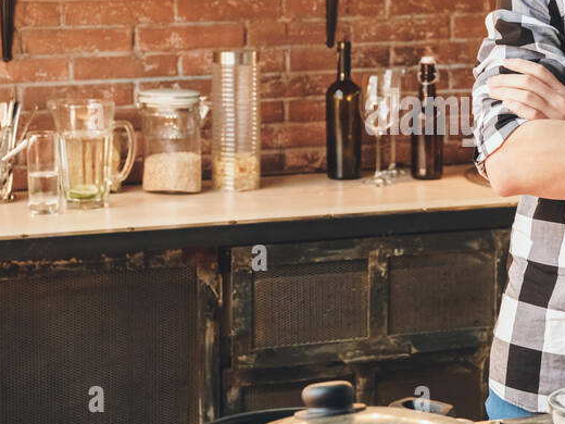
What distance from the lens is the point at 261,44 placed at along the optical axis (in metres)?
3.89

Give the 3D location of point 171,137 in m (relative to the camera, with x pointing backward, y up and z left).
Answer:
(-3.64, 0.18, 0.27)

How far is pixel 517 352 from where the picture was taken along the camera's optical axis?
227cm

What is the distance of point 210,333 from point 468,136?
110cm

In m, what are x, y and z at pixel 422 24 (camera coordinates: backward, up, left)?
(-4.02, 0.52, -0.38)

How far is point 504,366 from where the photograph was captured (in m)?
2.28

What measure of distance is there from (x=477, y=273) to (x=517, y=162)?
48.4 inches

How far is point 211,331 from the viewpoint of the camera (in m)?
3.27

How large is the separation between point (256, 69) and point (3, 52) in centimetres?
62

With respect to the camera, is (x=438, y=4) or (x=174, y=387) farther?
(x=438, y=4)

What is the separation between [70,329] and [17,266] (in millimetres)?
176

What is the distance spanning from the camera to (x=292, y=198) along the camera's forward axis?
354 cm

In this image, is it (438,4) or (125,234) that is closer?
(125,234)

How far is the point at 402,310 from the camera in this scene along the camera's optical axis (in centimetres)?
337

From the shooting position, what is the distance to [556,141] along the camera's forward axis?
84.7 inches

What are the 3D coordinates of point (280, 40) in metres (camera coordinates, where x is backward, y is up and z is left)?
(-3.91, 0.45, 0.00)

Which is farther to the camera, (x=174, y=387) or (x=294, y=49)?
(x=294, y=49)

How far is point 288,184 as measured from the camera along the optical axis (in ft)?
12.3

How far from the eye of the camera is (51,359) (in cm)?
318

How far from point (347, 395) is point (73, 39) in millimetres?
2409

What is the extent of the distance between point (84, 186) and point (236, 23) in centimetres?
69
